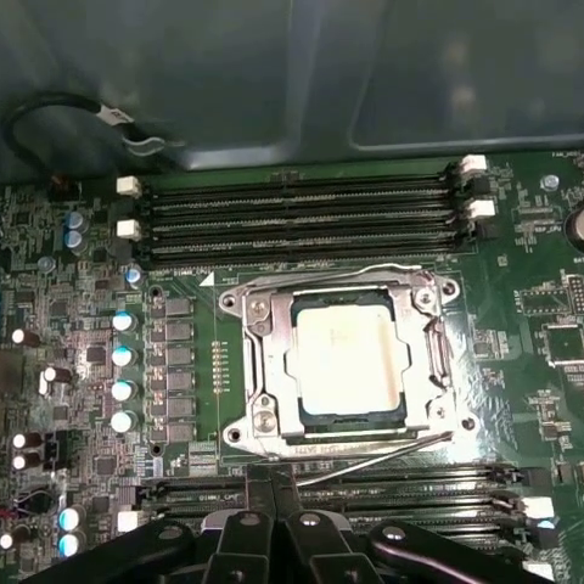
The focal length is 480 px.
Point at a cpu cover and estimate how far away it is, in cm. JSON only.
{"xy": [267, 353], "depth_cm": 19.7}
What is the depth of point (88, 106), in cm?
17.6
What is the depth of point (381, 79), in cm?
17.0
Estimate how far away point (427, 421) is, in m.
0.188
